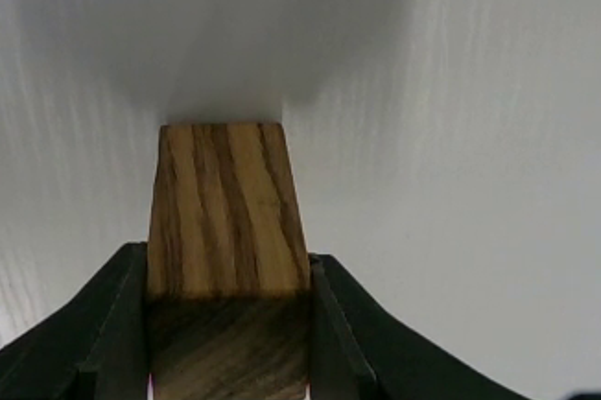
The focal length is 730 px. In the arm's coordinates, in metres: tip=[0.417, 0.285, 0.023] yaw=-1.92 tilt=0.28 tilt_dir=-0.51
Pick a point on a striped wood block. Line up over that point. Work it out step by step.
Striped wood block: at (227, 216)
Where the gripper would land: (226, 265)
Offset right in the picture ≈ 0.001 m
Offset up in the picture ≈ 0.012 m
Picture right, in the arm's axes = (cos(yaw), sin(yaw)) = (cos(-1.92), sin(-1.92)) = (-0.342, -0.940)
Picture up, in the arm's axes = (-sin(yaw), cos(yaw)) = (0.940, -0.342)
Move = offset right · picture right + offset up · picture up = 0.001 · (-0.342, -0.940) + 0.012 · (0.940, -0.342) = (0.011, -0.005) m
Target = tip + move = (0.417, 0.285) + (0.011, -0.005) = (0.428, 0.280) m
Length of the move = √(0.011² + (-0.005)²) = 0.012 m
Lined up to begin with (within 0.02 m)? 0.012 < 0.02, so yes
